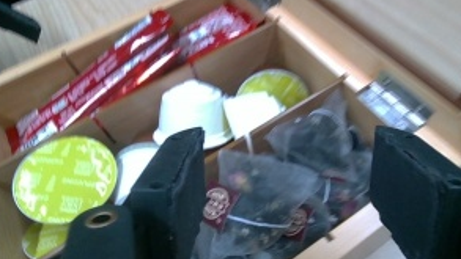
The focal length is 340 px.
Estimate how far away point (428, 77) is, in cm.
17.9
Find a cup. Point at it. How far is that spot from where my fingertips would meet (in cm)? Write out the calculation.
Where the fingertips would meet: at (286, 146), depth: about 11.2 cm
Cup: at (191, 104), depth: about 20.4 cm
Ahead = object depth - fingertip depth = 20.4 - 11.2 = 9.2 cm
Right of the fingertips: about -4.9 cm
Down from the fingertips: about -2.0 cm
Total distance = sqrt(ahead^2 + right^2 + down^2) = sqrt(9.2^2 + (-4.9)^2 + (-2.0)^2) = 10.6 cm
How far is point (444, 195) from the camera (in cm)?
6.8
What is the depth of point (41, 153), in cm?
19.6
